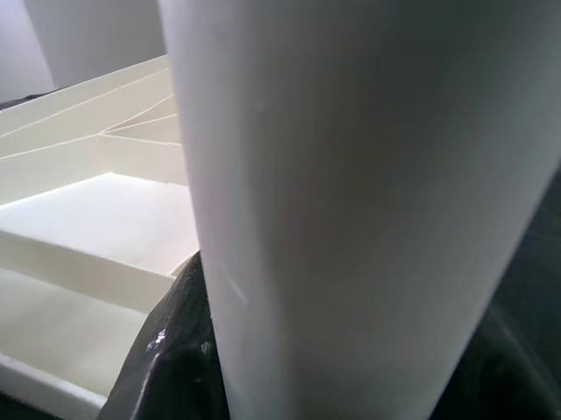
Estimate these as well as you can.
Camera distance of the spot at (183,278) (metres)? 0.070
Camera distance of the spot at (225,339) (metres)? 0.060
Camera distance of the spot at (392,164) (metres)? 0.049
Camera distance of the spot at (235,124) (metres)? 0.054
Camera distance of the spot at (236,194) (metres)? 0.058
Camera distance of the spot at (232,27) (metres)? 0.048
